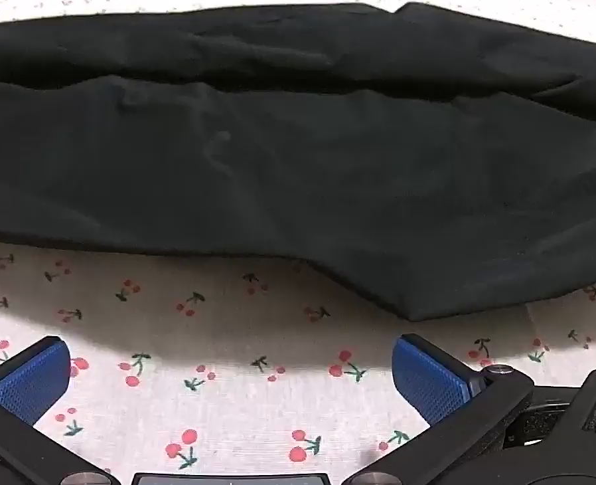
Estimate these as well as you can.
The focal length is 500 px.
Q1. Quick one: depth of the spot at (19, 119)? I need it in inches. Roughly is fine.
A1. Close to 11 inches.

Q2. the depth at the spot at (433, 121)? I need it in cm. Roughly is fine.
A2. 31 centimeters, roughly.

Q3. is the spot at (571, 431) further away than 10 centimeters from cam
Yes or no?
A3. no

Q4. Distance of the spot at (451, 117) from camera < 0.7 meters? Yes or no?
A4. yes

